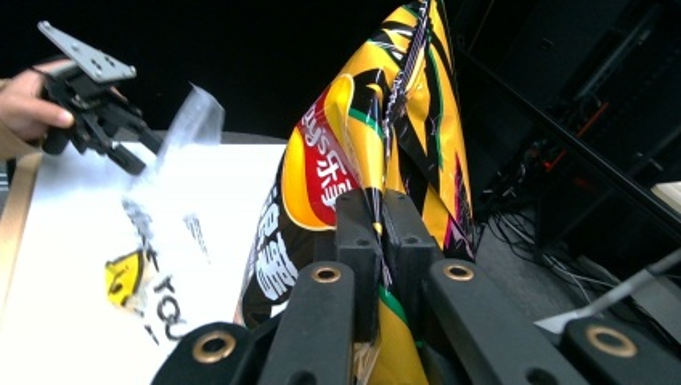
What depth does the camera see the surface at <490, 156> at? Answer: 1596 mm
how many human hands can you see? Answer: Just one.
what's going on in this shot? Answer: A black gripper is pinching a yellow and black Lay's bag, while a hand on the left holds another black gripper by a clear plastic bag on a white tabletop.
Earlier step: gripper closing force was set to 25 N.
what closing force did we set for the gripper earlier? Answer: The closing force was set to 25 N.
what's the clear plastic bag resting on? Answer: It's on the white tabletop.
